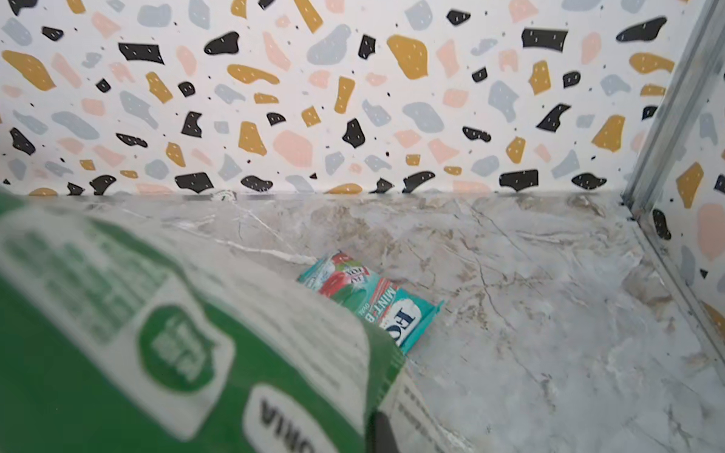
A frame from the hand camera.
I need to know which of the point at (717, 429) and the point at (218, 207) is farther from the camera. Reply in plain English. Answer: Between the point at (717, 429) and the point at (218, 207), the greater distance from the camera belongs to the point at (218, 207).
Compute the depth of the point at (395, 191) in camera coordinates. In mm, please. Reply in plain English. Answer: From the lens, the point at (395, 191) is about 629 mm away.
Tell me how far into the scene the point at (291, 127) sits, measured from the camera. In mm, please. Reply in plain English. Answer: The camera sees the point at (291, 127) at a depth of 570 mm.
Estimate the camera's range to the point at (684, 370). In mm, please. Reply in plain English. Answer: Along the camera's viewing axis, the point at (684, 370) is 393 mm out.
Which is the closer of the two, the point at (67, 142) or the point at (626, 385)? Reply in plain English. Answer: Between the point at (67, 142) and the point at (626, 385), the lens is nearest to the point at (626, 385).
